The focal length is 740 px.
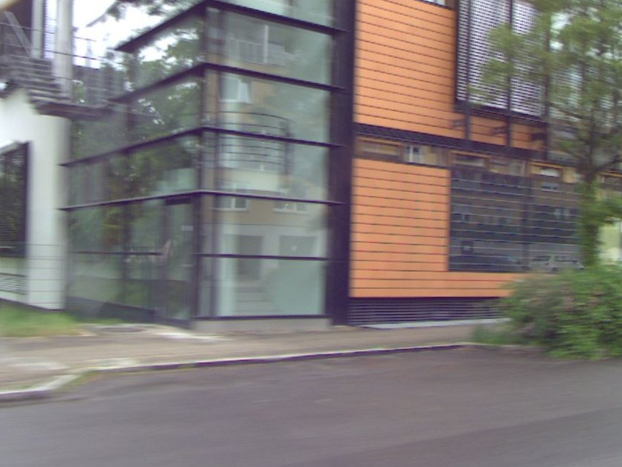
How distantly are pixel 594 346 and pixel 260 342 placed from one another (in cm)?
524

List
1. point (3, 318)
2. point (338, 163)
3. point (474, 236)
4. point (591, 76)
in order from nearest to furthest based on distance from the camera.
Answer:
point (3, 318), point (591, 76), point (338, 163), point (474, 236)

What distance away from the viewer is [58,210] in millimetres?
17904

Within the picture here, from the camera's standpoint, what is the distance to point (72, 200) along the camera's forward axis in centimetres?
1807

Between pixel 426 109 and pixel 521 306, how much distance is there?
5.11 m

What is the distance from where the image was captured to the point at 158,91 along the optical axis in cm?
1572

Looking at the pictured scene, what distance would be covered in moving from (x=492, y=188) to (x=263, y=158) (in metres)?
5.26

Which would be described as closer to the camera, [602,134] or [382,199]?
[602,134]

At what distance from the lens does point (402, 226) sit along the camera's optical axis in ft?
51.7

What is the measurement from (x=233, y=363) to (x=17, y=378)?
3.04 metres

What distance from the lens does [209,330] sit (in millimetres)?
12707

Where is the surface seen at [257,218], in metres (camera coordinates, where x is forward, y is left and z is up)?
(16.20, 1.18, 0.32)

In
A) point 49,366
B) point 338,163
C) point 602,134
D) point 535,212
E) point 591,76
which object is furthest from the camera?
point 535,212

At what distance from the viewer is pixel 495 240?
57.6 feet

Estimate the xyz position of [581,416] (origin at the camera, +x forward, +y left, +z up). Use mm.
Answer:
(7821, -2640, -1752)

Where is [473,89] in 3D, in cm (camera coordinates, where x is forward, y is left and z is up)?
(1341, -274, 239)

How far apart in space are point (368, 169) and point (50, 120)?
27.4 feet

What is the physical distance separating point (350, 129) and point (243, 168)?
8.32 feet

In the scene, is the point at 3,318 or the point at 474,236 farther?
the point at 474,236

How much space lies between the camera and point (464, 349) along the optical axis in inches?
496

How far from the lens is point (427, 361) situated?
11.1 metres

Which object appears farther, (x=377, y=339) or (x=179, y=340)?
(x=377, y=339)

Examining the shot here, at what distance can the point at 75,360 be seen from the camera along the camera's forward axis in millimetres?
9449
